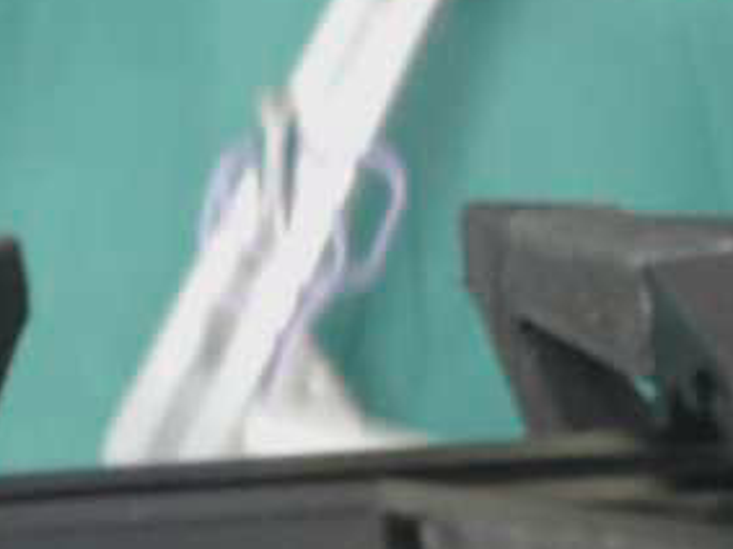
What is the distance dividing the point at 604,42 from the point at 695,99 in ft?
0.105

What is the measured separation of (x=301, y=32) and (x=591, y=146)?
9.1cm

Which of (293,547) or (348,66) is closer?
(293,547)

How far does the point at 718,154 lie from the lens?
0.501 meters

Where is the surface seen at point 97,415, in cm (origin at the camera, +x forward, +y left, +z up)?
(42.0, 6.8, -3.6)

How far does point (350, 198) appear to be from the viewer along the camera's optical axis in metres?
0.465

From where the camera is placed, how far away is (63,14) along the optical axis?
1.627 feet

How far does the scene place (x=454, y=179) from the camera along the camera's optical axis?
1.573ft

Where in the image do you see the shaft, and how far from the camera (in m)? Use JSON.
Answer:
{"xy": [268, 125], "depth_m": 0.469}

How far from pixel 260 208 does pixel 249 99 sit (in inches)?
1.95

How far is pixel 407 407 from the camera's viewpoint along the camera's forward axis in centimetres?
43.5

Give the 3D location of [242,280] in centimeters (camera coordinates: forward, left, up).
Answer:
(43.1, 3.2, -0.2)

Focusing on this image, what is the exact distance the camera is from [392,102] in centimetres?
48.5

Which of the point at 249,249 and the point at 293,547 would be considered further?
the point at 249,249

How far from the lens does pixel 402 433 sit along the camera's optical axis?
0.424 m

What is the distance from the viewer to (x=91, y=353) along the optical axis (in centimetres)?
43.1

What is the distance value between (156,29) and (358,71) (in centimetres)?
6.3
